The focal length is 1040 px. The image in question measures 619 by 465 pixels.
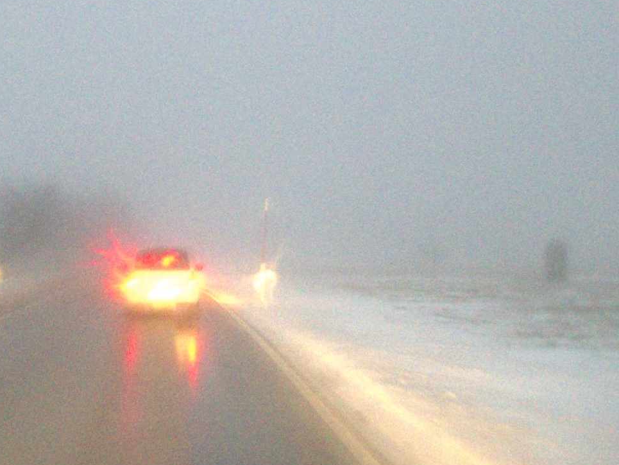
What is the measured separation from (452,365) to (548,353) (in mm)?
2624

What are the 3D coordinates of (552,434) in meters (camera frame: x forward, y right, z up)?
(8.64, 1.96, -1.56)

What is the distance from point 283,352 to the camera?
14.2 m

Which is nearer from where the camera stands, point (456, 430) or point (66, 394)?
point (456, 430)

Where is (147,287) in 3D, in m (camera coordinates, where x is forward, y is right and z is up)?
(21.27, -3.36, -1.09)

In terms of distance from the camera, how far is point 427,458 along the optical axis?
25.0ft

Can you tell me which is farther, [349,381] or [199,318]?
[199,318]

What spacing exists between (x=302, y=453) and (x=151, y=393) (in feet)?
10.1

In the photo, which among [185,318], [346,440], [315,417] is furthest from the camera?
[185,318]

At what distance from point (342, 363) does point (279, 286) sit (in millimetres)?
12891

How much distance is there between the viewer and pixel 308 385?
1085 cm

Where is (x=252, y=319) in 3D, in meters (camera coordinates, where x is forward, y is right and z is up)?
(20.72, -1.15, -1.66)

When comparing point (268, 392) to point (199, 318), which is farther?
point (199, 318)

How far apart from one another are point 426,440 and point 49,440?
2909mm

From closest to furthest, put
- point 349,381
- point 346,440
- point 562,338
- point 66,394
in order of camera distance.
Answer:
point 346,440, point 66,394, point 349,381, point 562,338

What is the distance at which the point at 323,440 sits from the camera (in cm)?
817

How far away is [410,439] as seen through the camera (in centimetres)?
830

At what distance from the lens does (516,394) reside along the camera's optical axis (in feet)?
37.0

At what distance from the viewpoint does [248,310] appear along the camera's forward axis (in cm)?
2329

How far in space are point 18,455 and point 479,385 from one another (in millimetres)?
6166

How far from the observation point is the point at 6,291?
24783 mm

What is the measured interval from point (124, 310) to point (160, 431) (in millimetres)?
13422

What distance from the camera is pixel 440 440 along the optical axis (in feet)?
26.9
